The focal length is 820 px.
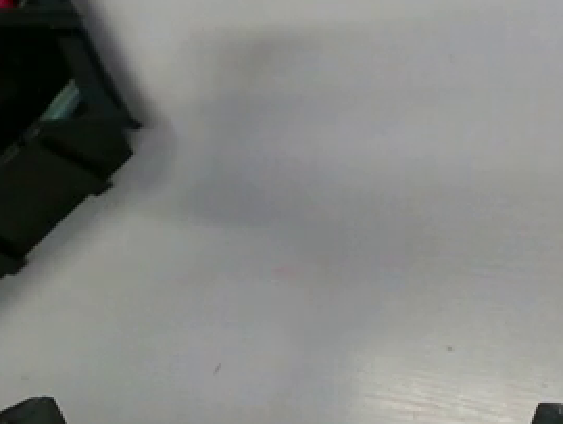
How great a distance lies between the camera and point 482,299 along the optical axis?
41.4cm

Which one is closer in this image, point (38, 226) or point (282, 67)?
point (282, 67)

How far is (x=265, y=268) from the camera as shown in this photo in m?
0.492

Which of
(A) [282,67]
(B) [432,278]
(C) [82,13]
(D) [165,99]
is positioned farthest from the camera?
(C) [82,13]

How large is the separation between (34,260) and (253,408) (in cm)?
22.9

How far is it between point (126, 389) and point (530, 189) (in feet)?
0.907

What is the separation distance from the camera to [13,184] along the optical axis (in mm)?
546

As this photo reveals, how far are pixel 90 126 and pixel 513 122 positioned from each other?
26.7 cm

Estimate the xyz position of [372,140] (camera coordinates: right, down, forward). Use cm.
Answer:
(5.3, -4.0, 48.5)

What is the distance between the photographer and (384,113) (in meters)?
0.486

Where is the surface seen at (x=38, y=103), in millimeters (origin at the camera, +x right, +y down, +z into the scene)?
(-184, -80, 644)

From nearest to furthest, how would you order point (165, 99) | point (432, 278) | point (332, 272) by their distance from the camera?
point (432, 278)
point (332, 272)
point (165, 99)

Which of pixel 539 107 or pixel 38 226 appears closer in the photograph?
pixel 539 107

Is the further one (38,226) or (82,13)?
(82,13)

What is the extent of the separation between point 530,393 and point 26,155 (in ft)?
1.113

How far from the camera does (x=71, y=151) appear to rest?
55.1 centimetres

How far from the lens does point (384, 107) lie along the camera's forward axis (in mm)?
488

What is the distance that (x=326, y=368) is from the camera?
447 mm

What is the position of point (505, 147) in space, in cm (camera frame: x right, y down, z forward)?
(12.0, -3.4, 43.8)

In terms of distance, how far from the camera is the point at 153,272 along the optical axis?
53.9 centimetres

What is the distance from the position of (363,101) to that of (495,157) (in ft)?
0.311

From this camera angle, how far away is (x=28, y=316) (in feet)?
1.926

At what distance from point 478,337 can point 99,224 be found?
0.290 meters
